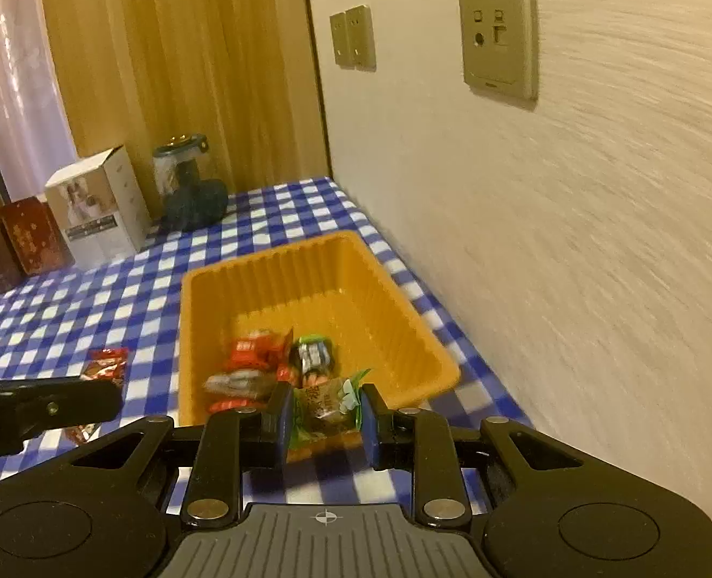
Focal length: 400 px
Range to the green wrapper located at column 327, row 401?
1. 8.4 centimeters
2. 13.7 centimeters
-> 2.
Tell me which of pixel column 300, row 361 and pixel column 567, row 108 is more distant from the lens.
1. pixel column 567, row 108
2. pixel column 300, row 361
-> 2.
Let me check the distance from the green wrapper located at column 327, row 401 to pixel column 77, row 245.
1. 37.2 centimeters
2. 69.6 centimeters
-> 2.
Depth-wise, pixel column 446, row 4 or pixel column 641, row 214: which comes first?
1. pixel column 641, row 214
2. pixel column 446, row 4
-> 1.
Any idea how far pixel column 9, row 327 is from pixel column 446, row 4?
1. 44.7 centimeters
2. 78.0 centimeters
-> 2.
Which is the closer of the two, pixel column 77, row 245 or pixel column 9, row 327?
1. pixel column 77, row 245
2. pixel column 9, row 327
-> 2.
i need the depth for pixel column 149, row 139
1. 132.8 centimeters
2. 506.5 centimeters
3. 259.4 centimeters
4. 68.0 centimeters
-> 4.
